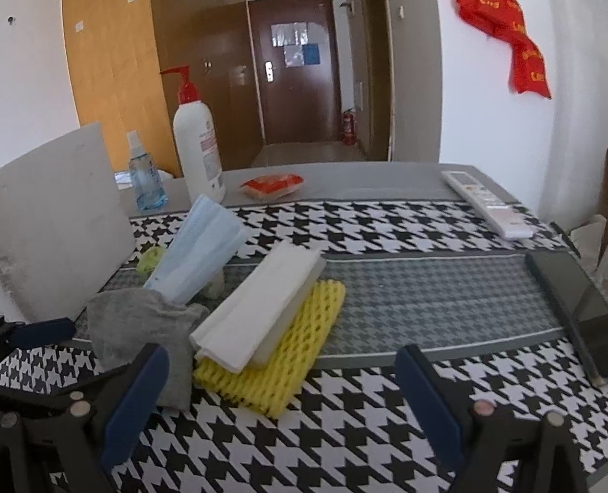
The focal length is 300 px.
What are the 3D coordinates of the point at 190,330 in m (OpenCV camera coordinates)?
(-0.070, 0.052, 0.169)

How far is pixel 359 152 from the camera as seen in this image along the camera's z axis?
10.512ft

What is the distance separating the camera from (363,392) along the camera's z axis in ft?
0.51

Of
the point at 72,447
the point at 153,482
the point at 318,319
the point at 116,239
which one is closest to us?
the point at 72,447

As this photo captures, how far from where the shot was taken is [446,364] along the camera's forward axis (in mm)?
165

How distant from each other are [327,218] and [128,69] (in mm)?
1424

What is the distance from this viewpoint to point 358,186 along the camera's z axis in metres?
0.41

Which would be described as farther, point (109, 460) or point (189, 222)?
point (189, 222)

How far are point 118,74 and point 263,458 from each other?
5.369 ft

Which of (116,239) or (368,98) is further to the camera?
(368,98)

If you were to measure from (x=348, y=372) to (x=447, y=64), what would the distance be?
130.9 centimetres

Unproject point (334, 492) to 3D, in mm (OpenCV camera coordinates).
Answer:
(18, 119, 106)

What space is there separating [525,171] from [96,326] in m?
1.72

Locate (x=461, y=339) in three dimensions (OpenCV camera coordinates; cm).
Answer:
(11.3, 6.4, 18.0)

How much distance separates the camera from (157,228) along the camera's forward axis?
35.1 centimetres

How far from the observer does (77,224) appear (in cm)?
21.5

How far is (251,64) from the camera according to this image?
9.939 feet

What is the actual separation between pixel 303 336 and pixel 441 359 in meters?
0.09

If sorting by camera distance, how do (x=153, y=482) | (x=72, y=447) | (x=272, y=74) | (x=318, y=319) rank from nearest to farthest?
(x=72, y=447) → (x=153, y=482) → (x=318, y=319) → (x=272, y=74)

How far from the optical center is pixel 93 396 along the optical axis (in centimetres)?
10.3

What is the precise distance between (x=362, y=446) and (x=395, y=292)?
0.13m

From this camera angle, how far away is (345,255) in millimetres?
273

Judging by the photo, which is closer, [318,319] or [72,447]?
[72,447]
